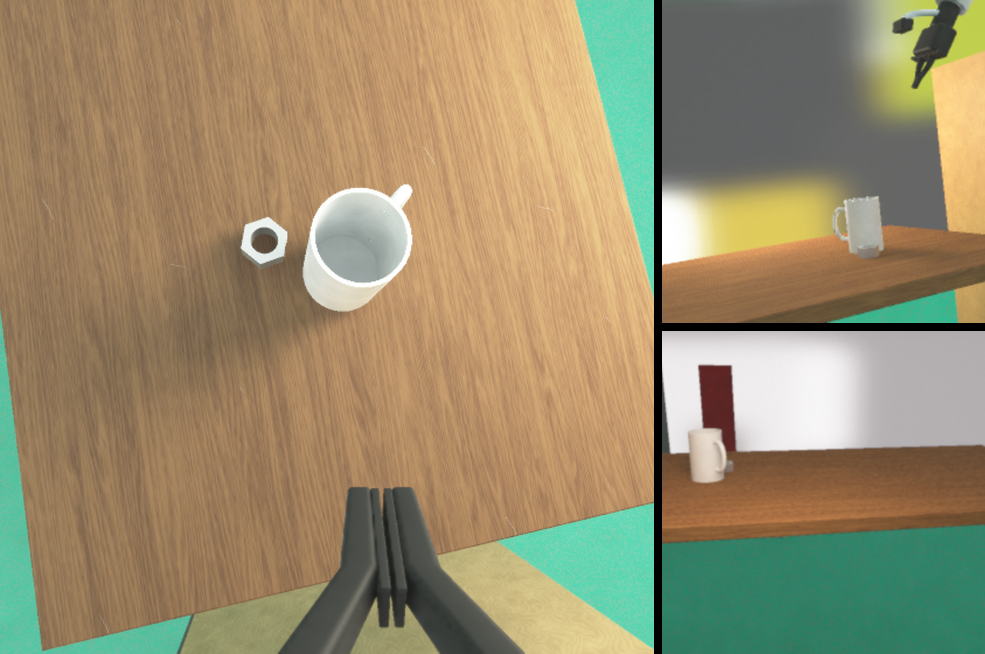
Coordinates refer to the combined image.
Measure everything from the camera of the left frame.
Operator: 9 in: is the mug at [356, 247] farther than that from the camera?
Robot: yes
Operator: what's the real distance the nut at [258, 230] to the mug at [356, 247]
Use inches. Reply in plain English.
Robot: The distance of the nut at [258, 230] from the mug at [356, 247] is about 3.7 in.
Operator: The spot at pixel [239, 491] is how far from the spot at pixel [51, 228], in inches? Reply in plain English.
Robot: As the crow flies, the spot at pixel [51, 228] to the spot at pixel [239, 491] is 11.5 in.
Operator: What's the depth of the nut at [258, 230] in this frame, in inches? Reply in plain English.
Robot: The nut at [258, 230] lies at roughly 17.9 in from the camera.
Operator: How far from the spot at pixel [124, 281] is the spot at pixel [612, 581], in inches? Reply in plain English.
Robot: Taking depth into account, the spot at pixel [612, 581] and the spot at pixel [124, 281] are 61.8 in apart.
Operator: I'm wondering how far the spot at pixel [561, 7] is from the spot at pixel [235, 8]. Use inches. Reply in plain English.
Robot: Taking depth into account, the spot at pixel [235, 8] and the spot at pixel [561, 7] are 13.6 in apart.
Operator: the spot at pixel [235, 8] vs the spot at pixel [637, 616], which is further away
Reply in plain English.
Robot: Looking at the spot at pixel [235, 8] and the spot at pixel [637, 616], the one further back is the spot at pixel [637, 616].
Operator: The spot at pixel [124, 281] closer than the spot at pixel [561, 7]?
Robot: yes
